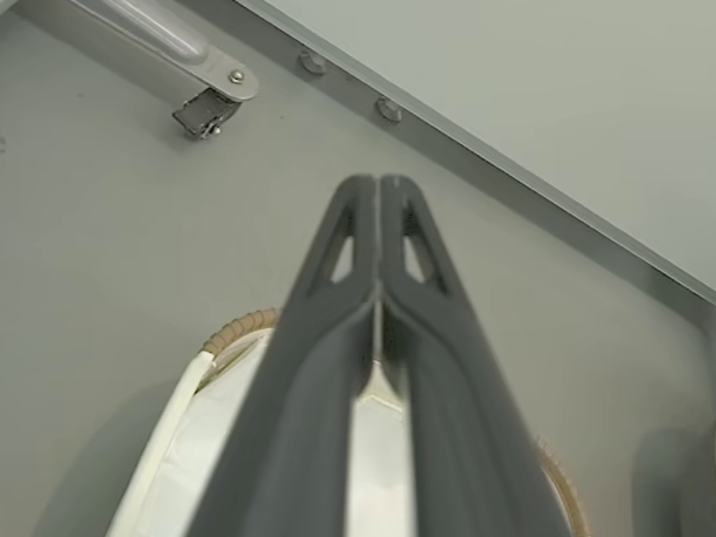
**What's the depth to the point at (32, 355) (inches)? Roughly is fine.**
Maybe 19 inches.

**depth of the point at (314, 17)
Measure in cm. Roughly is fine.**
Approximately 67 centimeters.

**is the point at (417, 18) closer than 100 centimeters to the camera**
yes

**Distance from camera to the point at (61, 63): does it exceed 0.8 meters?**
no

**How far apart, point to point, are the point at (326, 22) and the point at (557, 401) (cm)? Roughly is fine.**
Around 47 centimeters.

